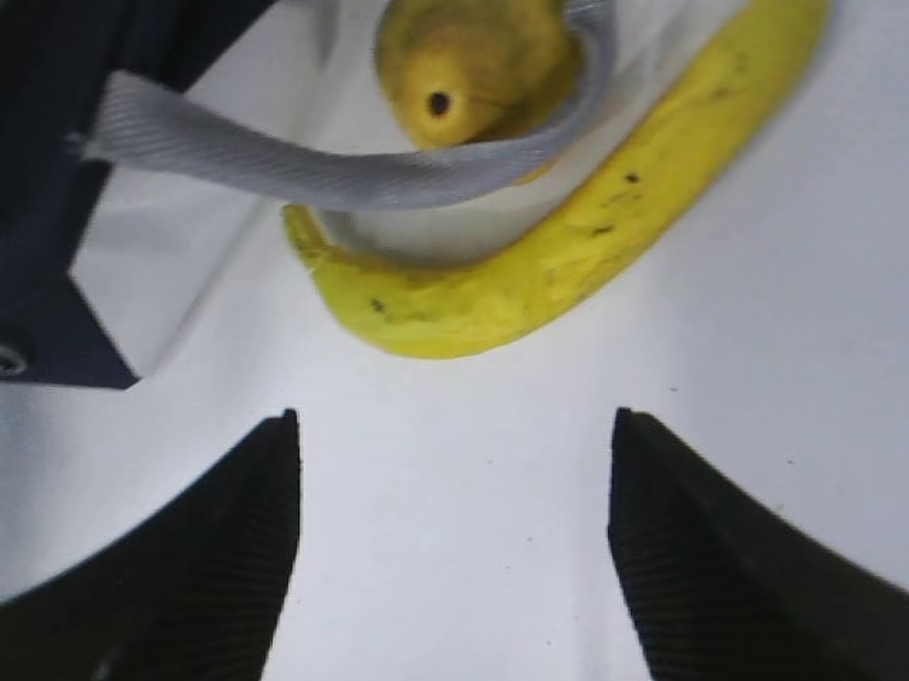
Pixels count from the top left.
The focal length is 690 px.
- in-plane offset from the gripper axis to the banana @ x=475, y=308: 1 cm to the right, 3 cm down
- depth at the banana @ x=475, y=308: 26 cm
